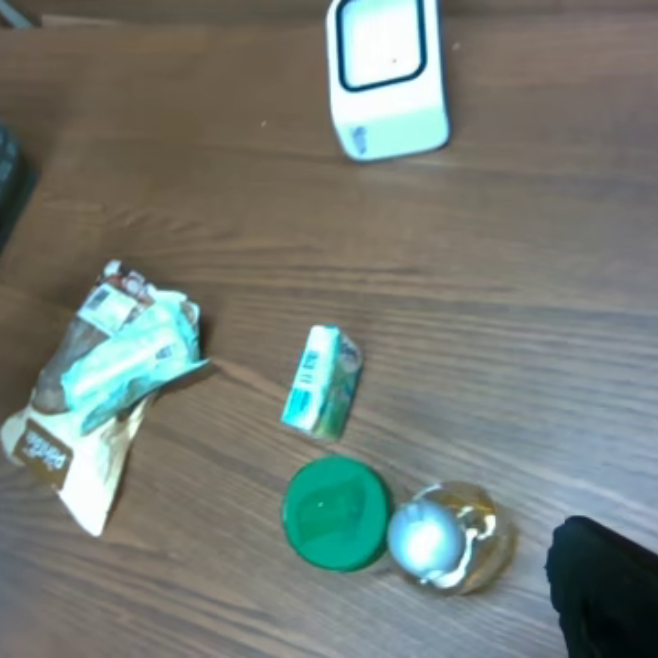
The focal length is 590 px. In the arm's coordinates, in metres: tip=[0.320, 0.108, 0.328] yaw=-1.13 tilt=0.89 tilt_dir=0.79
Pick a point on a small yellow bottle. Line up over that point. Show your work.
Small yellow bottle: at (452, 532)
Going straight down, the gripper lands at: (434, 559)
Gap right in the picture: about 0.008 m
Gap up in the picture: about 0.010 m
Picture right, in the arm's axes = (cos(yaw), sin(yaw)) = (cos(-1.13), sin(-1.13)) = (0.427, -0.904)
Picture up, in the arm's axes = (-sin(yaw), cos(yaw)) = (0.904, 0.427)
Move = gap right * picture right + gap up * picture up = 0.008 * (0.427, -0.904) + 0.010 * (0.904, 0.427) = (0.012, -0.003) m
Target = tip + move = (0.320, 0.108) + (0.012, -0.003) = (0.332, 0.105) m
Length of the move = sqrt(0.012^2 + (-0.003)^2) = 0.012 m
Lined up before the move (within 0.02 m)? 0.012 < 0.02, so yes
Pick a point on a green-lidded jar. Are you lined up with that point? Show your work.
Green-lidded jar: at (335, 512)
Going straight down, the gripper lands at: (434, 559)
Gap right in the picture: about -0.066 m
Gap up in the picture: about 0.028 m
Picture right, in the arm's axes = (cos(yaw), sin(yaw)) = (cos(-1.13), sin(-1.13)) = (0.427, -0.904)
Picture up, in the arm's axes = (-sin(yaw), cos(yaw)) = (0.904, 0.427)
Move = gap right * picture right + gap up * picture up = -0.066 * (0.427, -0.904) + 0.028 * (0.904, 0.427) = (-0.003, 0.072) m
Target = tip + move = (0.320, 0.108) + (-0.003, 0.072) = (0.317, 0.180) m
Length of the move = sqrt((-0.003)^2 + 0.072^2) = 0.072 m
Lined up (within 0.02 m)? 0.072 >= 0.02, so no
